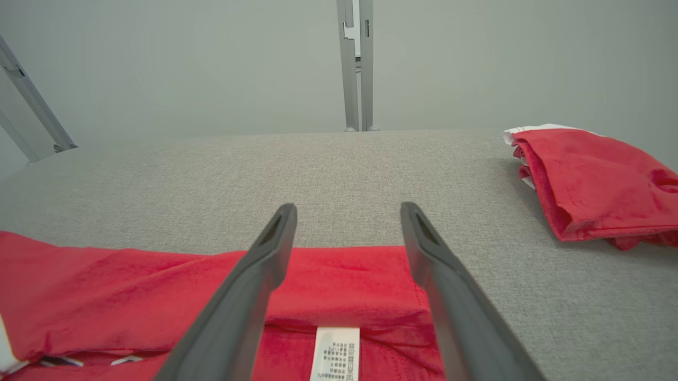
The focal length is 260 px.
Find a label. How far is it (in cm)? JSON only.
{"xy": [333, 354], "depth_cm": 14.7}
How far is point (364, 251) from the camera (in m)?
0.20
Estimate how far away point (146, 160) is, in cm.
40.6
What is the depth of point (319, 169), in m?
0.34
